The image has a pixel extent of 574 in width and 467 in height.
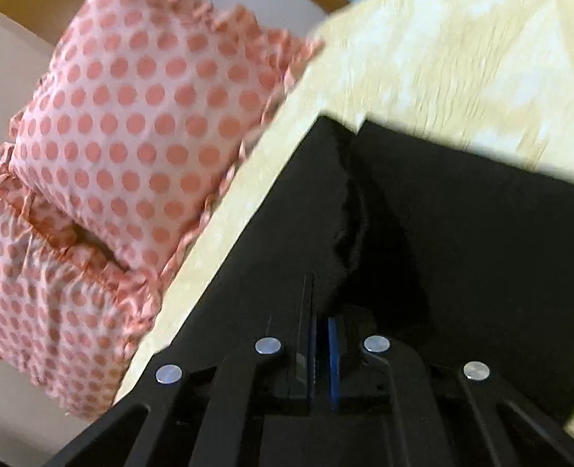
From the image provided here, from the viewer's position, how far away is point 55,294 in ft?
1.517

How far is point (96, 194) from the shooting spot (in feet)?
1.297

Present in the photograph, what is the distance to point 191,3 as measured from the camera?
0.413 m

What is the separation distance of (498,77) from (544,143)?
0.052 metres

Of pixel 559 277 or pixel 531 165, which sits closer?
pixel 559 277

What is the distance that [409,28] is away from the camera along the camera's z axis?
20.7 centimetres

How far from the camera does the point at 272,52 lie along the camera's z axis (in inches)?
16.52

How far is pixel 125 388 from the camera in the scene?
18.63 inches

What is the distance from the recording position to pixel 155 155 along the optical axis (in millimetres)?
381

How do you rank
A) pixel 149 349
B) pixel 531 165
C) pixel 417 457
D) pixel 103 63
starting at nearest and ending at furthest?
pixel 417 457
pixel 531 165
pixel 103 63
pixel 149 349

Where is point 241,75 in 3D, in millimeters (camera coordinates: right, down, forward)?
(-62, -200, 376)

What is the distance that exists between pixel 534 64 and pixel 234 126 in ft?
1.124

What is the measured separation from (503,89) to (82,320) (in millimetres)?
634

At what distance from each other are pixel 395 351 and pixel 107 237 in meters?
0.484

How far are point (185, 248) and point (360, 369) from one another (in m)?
0.397

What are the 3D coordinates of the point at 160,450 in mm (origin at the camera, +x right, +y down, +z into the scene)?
(-26, 43, 49)

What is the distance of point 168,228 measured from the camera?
43.1 cm

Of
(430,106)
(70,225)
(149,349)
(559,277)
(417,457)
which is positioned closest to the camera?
(417,457)

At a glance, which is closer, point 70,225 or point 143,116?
point 143,116

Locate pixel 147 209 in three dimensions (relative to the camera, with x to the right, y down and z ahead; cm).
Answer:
(-19.2, -2.9, 41.1)

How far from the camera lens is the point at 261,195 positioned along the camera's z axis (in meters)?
0.298

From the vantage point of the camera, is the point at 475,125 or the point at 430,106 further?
the point at 430,106

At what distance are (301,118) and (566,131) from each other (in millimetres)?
249
